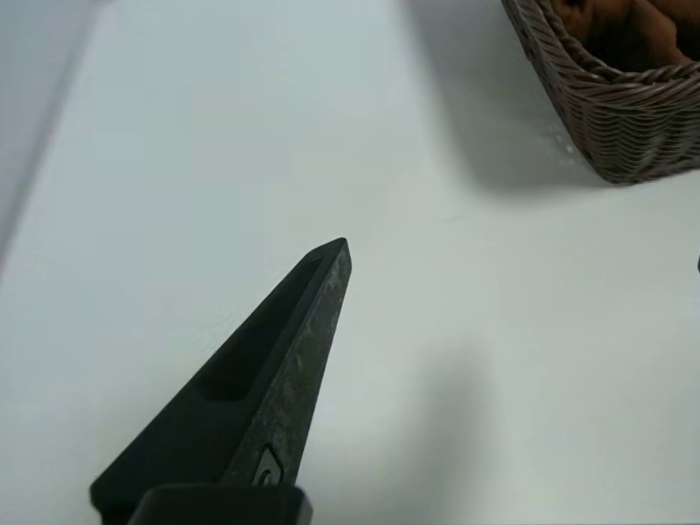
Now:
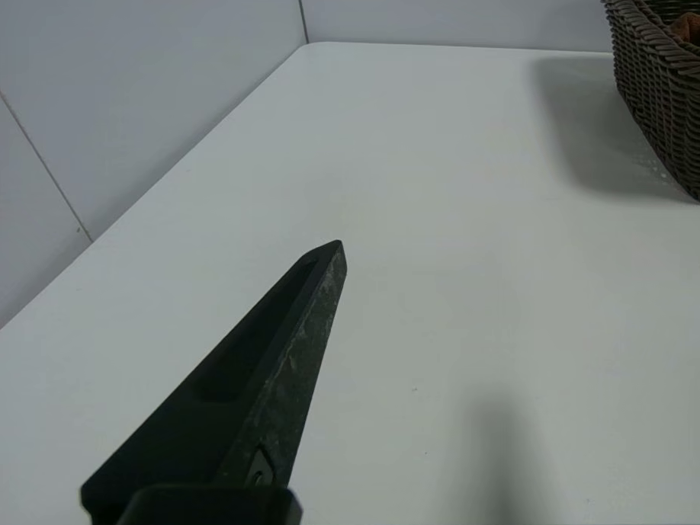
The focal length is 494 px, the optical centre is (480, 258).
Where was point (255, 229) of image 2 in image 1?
[141, 347]
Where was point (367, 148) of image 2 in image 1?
[235, 185]
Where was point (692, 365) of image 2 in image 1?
[618, 415]
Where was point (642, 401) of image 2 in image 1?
[575, 472]
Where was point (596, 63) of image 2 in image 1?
out of view
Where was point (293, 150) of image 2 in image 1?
[149, 207]
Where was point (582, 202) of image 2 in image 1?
[488, 213]
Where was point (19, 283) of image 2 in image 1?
out of view
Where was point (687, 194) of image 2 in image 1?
[596, 174]
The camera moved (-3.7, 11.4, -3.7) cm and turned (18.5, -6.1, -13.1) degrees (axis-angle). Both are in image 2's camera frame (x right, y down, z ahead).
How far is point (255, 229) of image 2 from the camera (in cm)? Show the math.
Match in image 1: (141, 347)
Lens distortion: small
With the camera's turn undone = (141, 347) rotated by (-18.5, 6.1, 13.1) degrees = (159, 434)
Parallax in y = 434 - 229 = 205 px
Pixels from centre = 434 - 258 = 176 px
Depth = (focal length · move down - pixels from centre · move ahead) / parallax = (494 · 11.4 - 176 · (-3.7)) / 205 = (5631.6 - (-651.2)) / 205 = 6282.8 / 205 = 30.6 cm
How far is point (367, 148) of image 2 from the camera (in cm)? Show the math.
Match in image 1: (235, 185)
Lens distortion: small
With the camera's turn undone = (235, 185) rotated by (-18.5, 6.1, 13.1) degrees = (303, 299)
Parallax in y = 299 - 148 = 151 px
Pixels from centre = 299 - 258 = 41 px
Depth = (focal length · move down - pixels from centre · move ahead) / parallax = (494 · 11.4 - 41 · (-3.7)) / 151 = (5631.6 - (-151.7)) / 151 = 5783.3 / 151 = 38.3 cm
